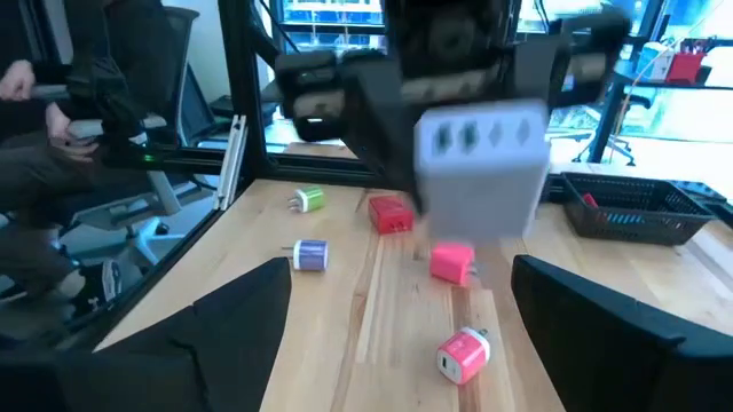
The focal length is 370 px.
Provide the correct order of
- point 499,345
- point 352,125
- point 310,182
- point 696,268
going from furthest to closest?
point 310,182
point 696,268
point 499,345
point 352,125

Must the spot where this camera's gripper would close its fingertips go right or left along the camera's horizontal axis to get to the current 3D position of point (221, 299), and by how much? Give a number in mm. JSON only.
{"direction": "left", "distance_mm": 42}

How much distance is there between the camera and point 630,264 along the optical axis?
0.451 meters

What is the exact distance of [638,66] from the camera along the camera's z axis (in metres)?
2.034

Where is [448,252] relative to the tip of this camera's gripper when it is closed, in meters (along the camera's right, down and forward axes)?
(0.071, 0.033, 0.301)

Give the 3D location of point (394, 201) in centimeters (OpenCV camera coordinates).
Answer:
(2.8, -0.4, 52.0)

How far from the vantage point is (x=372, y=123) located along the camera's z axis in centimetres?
19.4

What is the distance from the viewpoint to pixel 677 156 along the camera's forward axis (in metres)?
2.956

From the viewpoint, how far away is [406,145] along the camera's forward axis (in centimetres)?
17.5

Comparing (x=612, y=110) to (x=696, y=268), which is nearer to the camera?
(x=696, y=268)

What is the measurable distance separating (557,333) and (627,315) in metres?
0.019

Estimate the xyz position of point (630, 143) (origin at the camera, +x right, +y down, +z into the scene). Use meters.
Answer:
(2.167, -0.521, 3.132)

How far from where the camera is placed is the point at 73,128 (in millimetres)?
612

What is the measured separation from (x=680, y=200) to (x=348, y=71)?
22.21 inches

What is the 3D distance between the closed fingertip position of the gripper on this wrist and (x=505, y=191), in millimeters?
56

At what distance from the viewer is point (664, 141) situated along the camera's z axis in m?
3.160

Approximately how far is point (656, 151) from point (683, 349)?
375.3 centimetres

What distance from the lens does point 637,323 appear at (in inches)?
2.59

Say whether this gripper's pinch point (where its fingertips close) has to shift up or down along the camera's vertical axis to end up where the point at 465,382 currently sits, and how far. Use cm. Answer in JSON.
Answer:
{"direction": "down", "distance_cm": 12.6}

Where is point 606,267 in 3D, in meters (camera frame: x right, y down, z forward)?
(0.279, 0.075, 0.445)

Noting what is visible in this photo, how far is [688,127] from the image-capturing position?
3033mm

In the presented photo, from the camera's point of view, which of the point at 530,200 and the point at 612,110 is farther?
the point at 612,110

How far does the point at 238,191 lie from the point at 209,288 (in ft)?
0.752

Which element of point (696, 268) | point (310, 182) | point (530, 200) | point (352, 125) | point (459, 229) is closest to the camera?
point (530, 200)

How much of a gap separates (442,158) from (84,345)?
1.210 feet

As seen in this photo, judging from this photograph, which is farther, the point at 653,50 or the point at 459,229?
the point at 653,50

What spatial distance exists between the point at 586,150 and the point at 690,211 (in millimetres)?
2562
